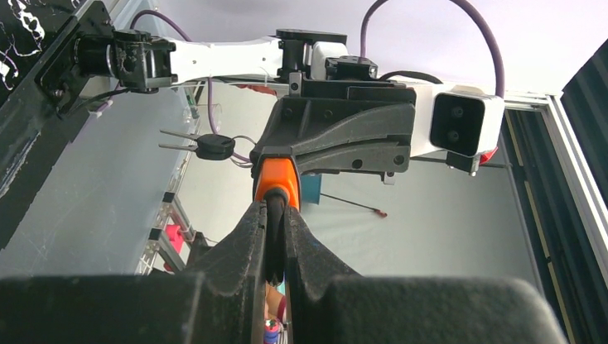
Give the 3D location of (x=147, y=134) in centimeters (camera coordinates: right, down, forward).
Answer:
(-35.5, -8.6, 79.0)

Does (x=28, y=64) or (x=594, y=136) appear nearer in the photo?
(x=28, y=64)

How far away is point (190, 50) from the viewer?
52.2cm

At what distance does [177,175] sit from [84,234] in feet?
1.373

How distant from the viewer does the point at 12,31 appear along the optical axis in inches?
15.91

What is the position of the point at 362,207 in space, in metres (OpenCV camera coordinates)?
(0.498, 0.303, 3.141)

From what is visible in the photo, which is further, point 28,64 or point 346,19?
point 346,19

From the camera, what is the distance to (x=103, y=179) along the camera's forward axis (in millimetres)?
631

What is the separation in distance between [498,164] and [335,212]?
167.5 centimetres

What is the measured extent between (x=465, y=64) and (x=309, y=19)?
374 mm

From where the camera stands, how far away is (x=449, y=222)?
124.73 inches

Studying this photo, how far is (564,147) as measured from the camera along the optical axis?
0.794 meters

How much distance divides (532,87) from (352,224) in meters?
2.274

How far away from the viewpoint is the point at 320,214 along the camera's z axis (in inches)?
120.06

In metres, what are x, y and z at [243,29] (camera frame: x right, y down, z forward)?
(-0.138, -0.323, 0.797)

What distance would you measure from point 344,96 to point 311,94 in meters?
0.025

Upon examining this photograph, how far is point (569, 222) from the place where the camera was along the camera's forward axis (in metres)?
2.819

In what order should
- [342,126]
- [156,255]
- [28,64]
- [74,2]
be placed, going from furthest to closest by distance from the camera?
[156,255], [74,2], [28,64], [342,126]

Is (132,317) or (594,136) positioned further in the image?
(594,136)

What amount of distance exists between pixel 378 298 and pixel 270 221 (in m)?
0.095

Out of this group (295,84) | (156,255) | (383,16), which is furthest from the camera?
(156,255)

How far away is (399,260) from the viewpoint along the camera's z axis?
9.719ft

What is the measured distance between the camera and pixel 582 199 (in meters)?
0.724
